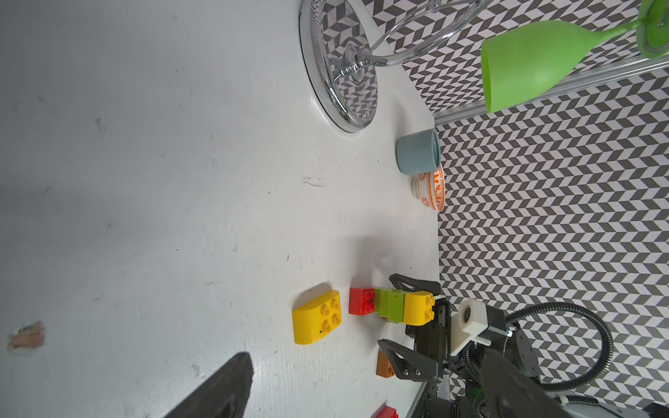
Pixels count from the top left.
From the viewpoint of this photo, the spot at (345, 254) is 32.4 cm away.
Measured from the camera, the closer of the spot at (324, 347) and the spot at (364, 120) is the spot at (324, 347).
Comparing how far the spot at (240, 334) and the spot at (487, 223) are from the camera, the nearer is the spot at (240, 334).
In camera coordinates, the spot at (81, 147) has a depth of 11.7 cm.
The estimated depth of the spot at (259, 299) from the camera is 20.2 cm.
